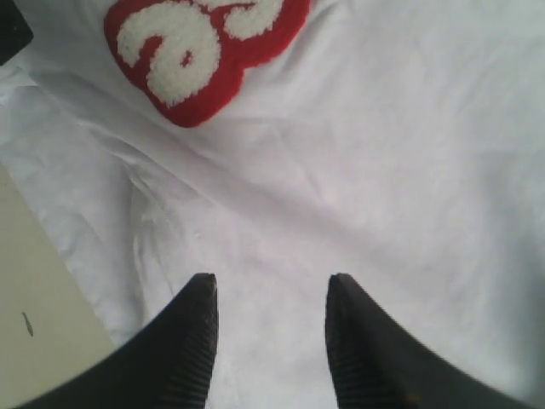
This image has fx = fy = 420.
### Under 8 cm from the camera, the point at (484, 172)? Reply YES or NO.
NO

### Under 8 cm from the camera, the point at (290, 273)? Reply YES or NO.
NO

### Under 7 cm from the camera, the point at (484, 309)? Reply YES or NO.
NO

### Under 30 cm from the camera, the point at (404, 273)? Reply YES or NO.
YES

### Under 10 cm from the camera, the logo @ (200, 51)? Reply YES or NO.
NO

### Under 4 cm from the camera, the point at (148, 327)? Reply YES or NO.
NO

